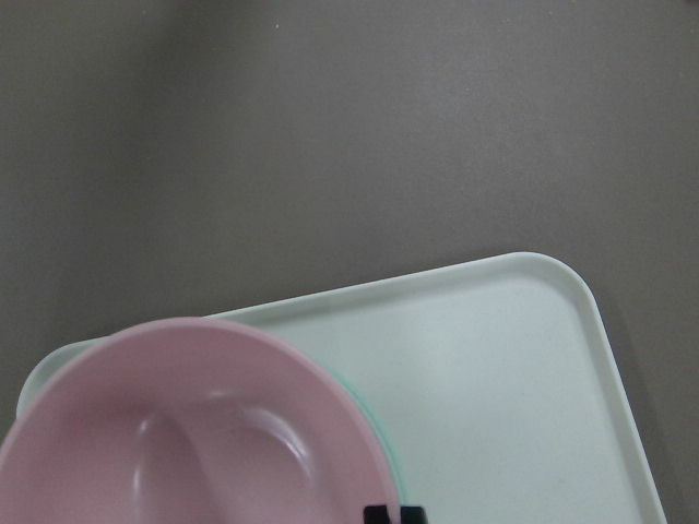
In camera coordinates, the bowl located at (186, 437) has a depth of 23.2 centimeters.
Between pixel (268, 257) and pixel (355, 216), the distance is 5.5 centimeters.
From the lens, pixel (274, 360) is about 21.8 centimeters away.
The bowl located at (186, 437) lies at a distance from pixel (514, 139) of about 23.6 centimeters.
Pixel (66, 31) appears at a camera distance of 34.3 centimeters.
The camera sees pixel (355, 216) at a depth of 28.9 centimeters.
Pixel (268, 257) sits 28.8 centimeters from the camera.
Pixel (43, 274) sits 29.8 centimeters from the camera.
